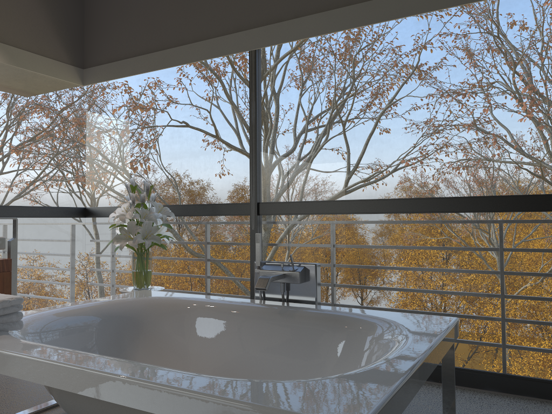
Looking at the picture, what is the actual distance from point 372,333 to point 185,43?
8.92 ft

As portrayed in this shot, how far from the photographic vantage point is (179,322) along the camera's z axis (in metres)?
2.70

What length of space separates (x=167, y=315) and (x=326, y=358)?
3.26 ft

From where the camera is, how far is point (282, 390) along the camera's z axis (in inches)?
50.0

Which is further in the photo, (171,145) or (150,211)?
(171,145)

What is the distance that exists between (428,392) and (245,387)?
172cm

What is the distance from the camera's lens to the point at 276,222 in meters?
6.67

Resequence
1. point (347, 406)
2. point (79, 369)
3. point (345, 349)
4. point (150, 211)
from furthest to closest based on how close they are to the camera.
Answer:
point (150, 211), point (345, 349), point (79, 369), point (347, 406)

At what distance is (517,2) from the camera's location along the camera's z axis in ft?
14.9

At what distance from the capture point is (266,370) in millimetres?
2350

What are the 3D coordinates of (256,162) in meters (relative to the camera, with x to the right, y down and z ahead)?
(-0.14, -0.28, 3.42)

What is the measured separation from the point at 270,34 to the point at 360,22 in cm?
66

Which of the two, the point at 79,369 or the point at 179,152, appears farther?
the point at 179,152

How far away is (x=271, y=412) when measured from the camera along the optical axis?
1144mm

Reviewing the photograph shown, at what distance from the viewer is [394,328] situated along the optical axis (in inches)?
79.6

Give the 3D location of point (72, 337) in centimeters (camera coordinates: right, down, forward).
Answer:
(-103, 69, 242)

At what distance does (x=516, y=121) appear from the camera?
4237 mm

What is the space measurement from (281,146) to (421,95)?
1543mm

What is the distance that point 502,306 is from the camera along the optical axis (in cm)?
542

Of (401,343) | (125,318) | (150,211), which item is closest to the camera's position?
(401,343)

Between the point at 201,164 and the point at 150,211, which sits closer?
the point at 150,211

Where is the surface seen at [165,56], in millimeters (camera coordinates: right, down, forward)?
(-886, -1168, 3843)

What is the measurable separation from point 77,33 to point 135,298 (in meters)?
2.73
